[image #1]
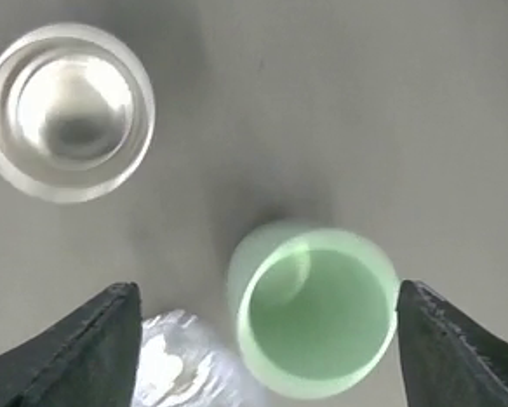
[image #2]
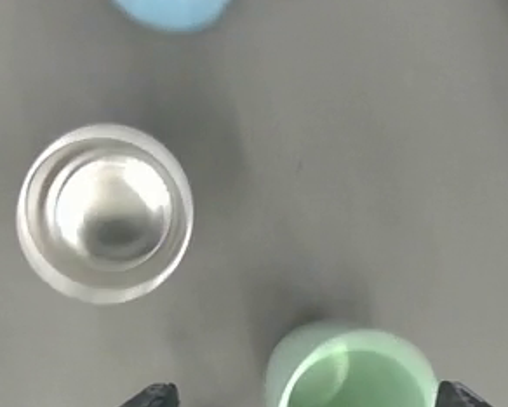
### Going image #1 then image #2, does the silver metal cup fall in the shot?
yes

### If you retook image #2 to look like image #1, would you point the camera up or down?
down

